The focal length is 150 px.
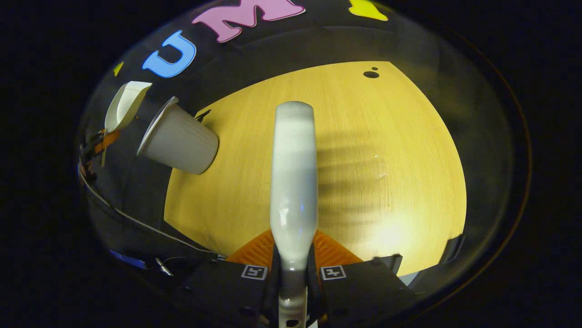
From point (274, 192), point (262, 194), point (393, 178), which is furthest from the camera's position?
point (262, 194)

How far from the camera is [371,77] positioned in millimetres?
325

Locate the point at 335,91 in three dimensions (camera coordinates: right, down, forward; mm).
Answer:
(126, -247, 352)

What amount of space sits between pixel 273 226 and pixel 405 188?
0.826 feet

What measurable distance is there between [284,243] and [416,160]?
295mm

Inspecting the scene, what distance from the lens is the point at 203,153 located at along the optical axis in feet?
1.37

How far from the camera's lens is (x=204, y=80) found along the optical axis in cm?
44.9

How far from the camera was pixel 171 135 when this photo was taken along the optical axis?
296 mm

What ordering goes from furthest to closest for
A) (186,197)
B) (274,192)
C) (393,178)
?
1. (186,197)
2. (393,178)
3. (274,192)

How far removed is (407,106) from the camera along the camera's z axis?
0.26 meters

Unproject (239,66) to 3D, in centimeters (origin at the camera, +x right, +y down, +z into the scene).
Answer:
(-21.0, -45.7, 41.8)

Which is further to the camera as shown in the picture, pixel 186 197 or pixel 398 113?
pixel 186 197

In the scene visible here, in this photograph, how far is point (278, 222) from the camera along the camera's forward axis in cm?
9.6

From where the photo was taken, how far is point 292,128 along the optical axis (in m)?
0.11

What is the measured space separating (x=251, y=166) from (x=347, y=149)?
0.24m

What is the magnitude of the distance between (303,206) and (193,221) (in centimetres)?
50.4

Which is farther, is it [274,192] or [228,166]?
[228,166]

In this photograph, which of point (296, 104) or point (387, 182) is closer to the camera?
point (296, 104)

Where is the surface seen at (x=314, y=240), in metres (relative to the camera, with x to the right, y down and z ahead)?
(0.019, 0.070, 0.108)

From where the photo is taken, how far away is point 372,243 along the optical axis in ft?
0.65

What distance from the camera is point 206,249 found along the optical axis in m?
0.34

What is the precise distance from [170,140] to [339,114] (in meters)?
0.47

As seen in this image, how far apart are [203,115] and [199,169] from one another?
0.40 meters
